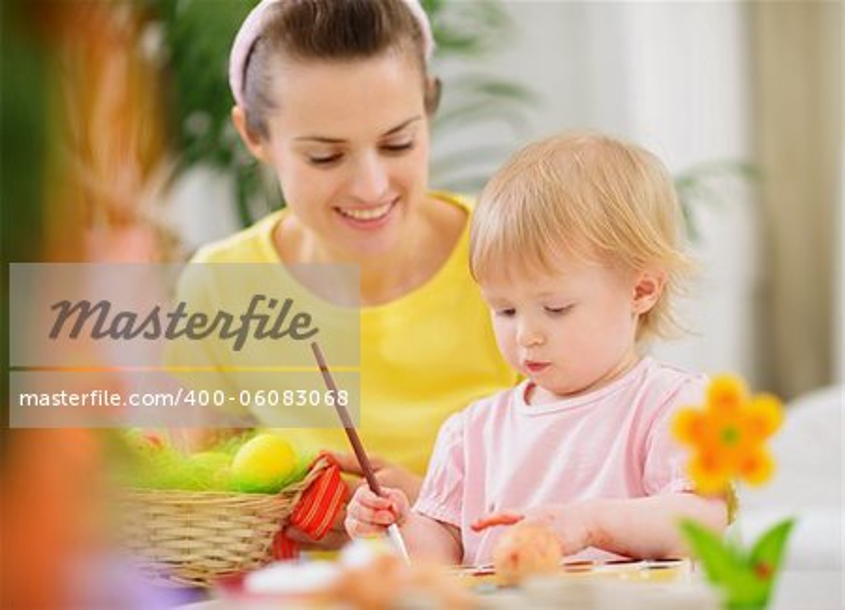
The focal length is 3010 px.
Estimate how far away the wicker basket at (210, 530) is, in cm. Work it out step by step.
Endpoints: (117, 500), (329, 465)
True span ≈ 14.0 cm
Span in pixels = √((329 − 117)² + (500 − 465)²) = 215 px
Distance = focal length × true span ÷ span in pixels = 3010 × 14.0 ÷ 215 = 196.0 cm
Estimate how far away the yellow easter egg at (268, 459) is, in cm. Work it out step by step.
Endpoints: (231, 463), (298, 463)
True span ≈ 4.4 cm
Span in pixels = 298 − 231 = 67 px
Distance = focal length × true span ÷ span in pixels = 3010 × 4.4 ÷ 67 = 197.7 cm
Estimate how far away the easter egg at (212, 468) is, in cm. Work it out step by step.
Endpoints: (189, 468), (230, 468)
True span ≈ 2.7 cm
Span in pixels = 230 − 189 = 41 px
Distance = focal length × true span ÷ span in pixels = 3010 × 2.7 ÷ 41 = 198.2 cm
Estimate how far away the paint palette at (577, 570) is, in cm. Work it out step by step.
Endpoints: (462, 574), (695, 570)
True span ≈ 14.1 cm
Span in pixels = √((695 − 462)² + (574 − 570)²) = 233 px
Distance = focal length × true span ÷ span in pixels = 3010 × 14.1 ÷ 233 = 182.2 cm
